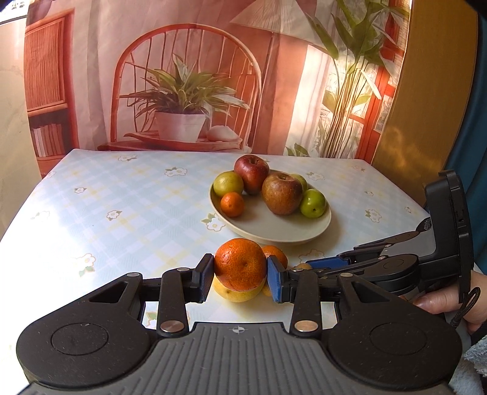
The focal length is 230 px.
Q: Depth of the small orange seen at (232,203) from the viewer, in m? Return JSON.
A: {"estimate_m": 0.321}
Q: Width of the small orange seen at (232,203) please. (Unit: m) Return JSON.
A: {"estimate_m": 0.034}
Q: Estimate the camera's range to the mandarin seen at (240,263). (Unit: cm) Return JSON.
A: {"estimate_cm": 14.3}
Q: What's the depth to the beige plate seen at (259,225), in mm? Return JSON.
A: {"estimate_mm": 333}
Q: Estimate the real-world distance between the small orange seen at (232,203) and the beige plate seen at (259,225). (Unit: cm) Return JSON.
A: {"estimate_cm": 5.2}
